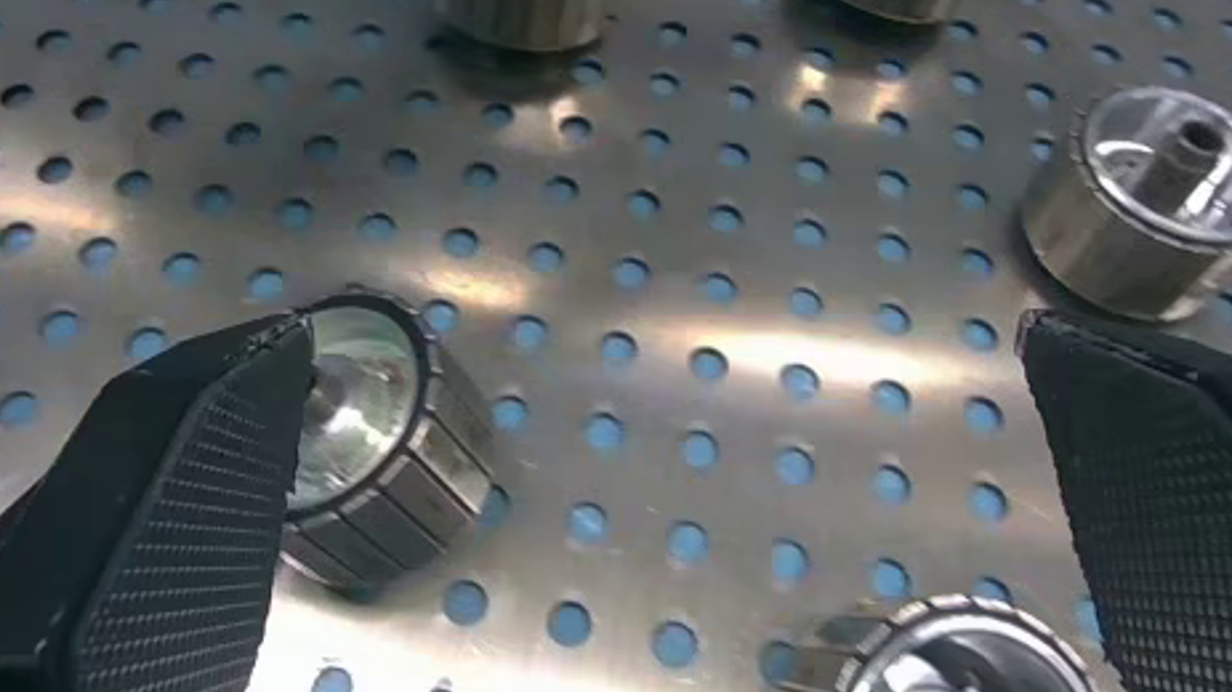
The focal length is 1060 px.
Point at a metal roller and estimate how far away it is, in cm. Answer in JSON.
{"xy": [1158, 195], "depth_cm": 18.0}
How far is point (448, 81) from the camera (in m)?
0.214
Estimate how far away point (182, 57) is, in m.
0.213
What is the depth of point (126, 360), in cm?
17.4
